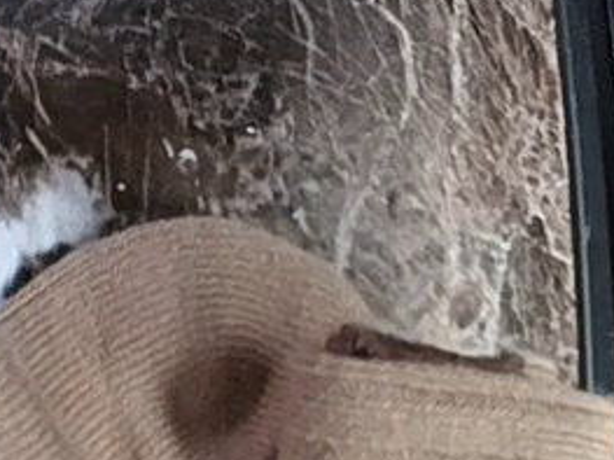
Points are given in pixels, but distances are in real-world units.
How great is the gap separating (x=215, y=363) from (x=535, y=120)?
0.082 metres

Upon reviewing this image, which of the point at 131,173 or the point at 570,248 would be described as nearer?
the point at 131,173

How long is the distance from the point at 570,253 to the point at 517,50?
0.132ft

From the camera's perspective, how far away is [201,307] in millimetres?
94

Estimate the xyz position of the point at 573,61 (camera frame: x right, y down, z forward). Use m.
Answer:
(0.054, -0.035, 0.155)

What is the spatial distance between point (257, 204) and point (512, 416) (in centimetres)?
4.8

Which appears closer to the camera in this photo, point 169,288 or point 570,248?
point 169,288

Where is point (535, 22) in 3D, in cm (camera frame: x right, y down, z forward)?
(4.5, -4.2, 15.2)

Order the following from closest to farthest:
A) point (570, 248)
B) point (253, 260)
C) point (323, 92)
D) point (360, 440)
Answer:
point (360, 440) → point (253, 260) → point (323, 92) → point (570, 248)

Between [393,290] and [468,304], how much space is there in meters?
0.015

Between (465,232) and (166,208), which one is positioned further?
(465,232)

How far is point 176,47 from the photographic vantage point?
11.0cm

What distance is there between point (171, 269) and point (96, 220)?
0.013 m

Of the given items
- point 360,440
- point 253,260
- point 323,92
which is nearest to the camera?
point 360,440

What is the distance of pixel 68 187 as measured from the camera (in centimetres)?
9.7

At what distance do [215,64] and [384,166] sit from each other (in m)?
0.031

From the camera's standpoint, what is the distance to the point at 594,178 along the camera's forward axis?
15.0 cm

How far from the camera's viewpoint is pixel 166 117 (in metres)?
0.106

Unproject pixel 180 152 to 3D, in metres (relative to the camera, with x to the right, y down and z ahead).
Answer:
(-0.017, -0.010, 0.106)

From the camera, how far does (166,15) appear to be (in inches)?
4.32

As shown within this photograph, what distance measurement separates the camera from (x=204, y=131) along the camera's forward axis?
10.9 centimetres

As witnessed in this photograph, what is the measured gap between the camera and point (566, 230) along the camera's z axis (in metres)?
0.142

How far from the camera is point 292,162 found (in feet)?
0.377
